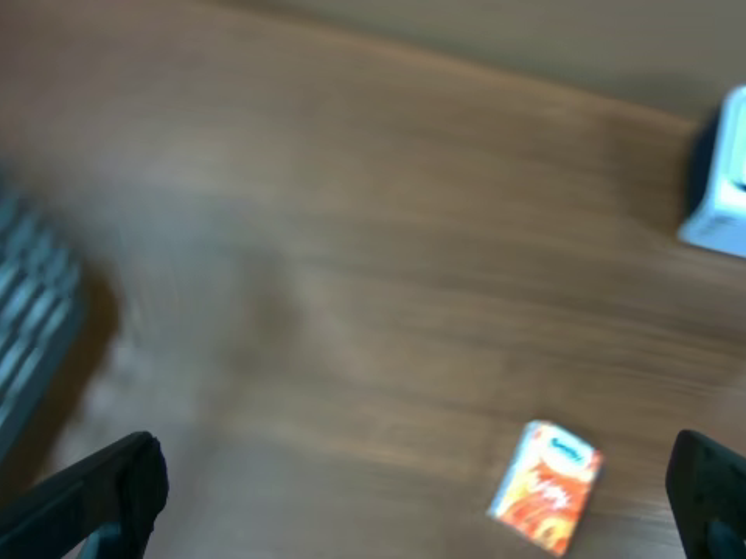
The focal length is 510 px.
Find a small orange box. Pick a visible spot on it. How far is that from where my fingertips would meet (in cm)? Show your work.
Where the fingertips would meet: pixel (412, 459), depth ≈ 9.5 cm
Small orange box: pixel (538, 503), depth ≈ 34.1 cm
Ahead = object depth - fingertip depth = 34.1 - 9.5 = 24.6 cm
Right of the fingertips ≈ 8.3 cm
Down from the fingertips ≈ 11.8 cm
Distance = √(ahead² + right² + down²) = √(24.6² + 8.3² + 11.8²) = 28.5 cm
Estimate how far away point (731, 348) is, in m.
0.422
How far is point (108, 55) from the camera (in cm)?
44.4
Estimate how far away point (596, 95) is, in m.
0.498
